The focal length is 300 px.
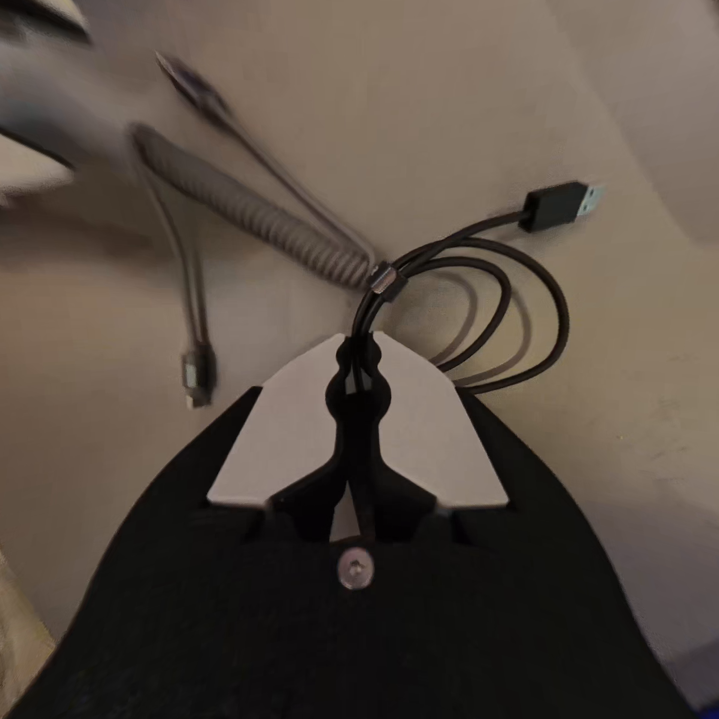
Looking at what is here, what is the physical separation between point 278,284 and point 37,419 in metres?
0.169

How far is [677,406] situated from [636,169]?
12.0cm

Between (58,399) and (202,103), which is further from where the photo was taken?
(58,399)

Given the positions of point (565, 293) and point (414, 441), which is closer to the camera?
point (414, 441)

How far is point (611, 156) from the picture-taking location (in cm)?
14.8

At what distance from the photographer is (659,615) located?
6.24 inches

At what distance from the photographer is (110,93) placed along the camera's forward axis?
165 mm

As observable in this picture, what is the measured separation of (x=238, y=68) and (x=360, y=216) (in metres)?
0.100

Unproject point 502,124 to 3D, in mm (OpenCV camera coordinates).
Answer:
(72, -118, 151)

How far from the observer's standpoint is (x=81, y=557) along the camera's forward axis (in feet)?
0.605

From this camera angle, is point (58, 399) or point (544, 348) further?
point (58, 399)

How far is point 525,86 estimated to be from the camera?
0.149 m

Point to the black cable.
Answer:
(563,311)

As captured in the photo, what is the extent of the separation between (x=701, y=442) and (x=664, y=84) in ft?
0.578

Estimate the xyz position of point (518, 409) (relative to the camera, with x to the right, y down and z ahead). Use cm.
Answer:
(8.4, 2.7, 16.0)

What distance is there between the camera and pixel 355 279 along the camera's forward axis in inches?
5.83

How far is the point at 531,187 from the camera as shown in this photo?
6.00 inches

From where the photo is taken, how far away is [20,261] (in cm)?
17.6
